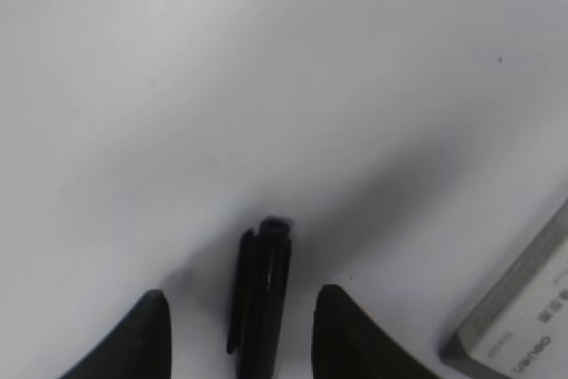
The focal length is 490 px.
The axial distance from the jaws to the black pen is 6 millimetres.
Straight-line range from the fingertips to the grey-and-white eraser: 65 millimetres.
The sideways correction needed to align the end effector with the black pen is 5 millimetres right.
